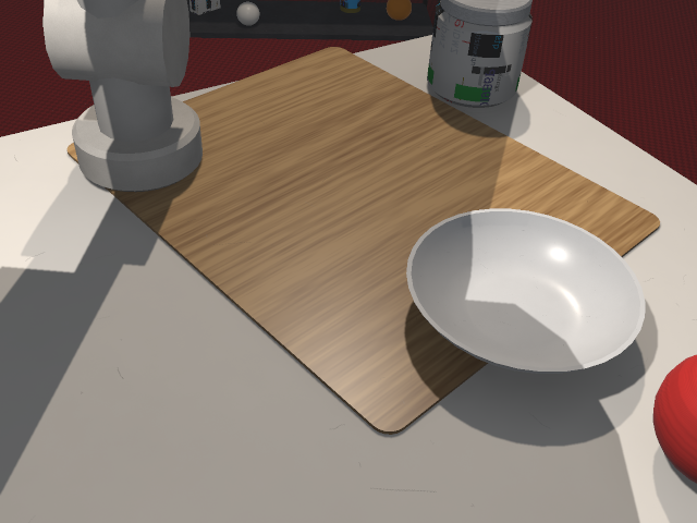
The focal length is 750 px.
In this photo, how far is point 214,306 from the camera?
49.5 centimetres

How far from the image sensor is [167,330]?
1.567 feet

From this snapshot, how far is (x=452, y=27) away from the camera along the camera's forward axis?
0.660 meters

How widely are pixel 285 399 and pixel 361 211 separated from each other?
0.183 meters

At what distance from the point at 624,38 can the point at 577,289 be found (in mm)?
2253

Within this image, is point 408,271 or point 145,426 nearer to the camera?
point 145,426

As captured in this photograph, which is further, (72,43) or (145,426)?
(72,43)

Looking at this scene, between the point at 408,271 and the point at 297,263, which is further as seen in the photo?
the point at 297,263

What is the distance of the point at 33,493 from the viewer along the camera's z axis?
38.9cm

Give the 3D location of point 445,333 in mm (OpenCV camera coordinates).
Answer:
(57, 42, 440)

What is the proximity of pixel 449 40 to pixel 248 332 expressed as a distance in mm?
343

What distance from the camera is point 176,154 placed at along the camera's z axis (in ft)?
1.873

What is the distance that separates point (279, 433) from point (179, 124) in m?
0.278

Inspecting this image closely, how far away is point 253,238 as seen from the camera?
54.5 centimetres

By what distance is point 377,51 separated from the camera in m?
0.781

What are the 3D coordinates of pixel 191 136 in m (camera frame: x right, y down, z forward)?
(-0.121, -0.096, 0.581)

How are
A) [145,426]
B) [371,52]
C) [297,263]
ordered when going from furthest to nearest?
[371,52] > [297,263] > [145,426]

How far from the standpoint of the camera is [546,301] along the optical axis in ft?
1.651

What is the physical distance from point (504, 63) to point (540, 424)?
36.0cm

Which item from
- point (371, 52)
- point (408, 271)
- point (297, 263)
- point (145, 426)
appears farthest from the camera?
point (371, 52)

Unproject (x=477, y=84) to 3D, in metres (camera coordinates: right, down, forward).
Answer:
(0.117, -0.160, 0.681)

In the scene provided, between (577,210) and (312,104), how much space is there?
0.846 feet

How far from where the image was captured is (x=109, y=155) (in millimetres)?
556
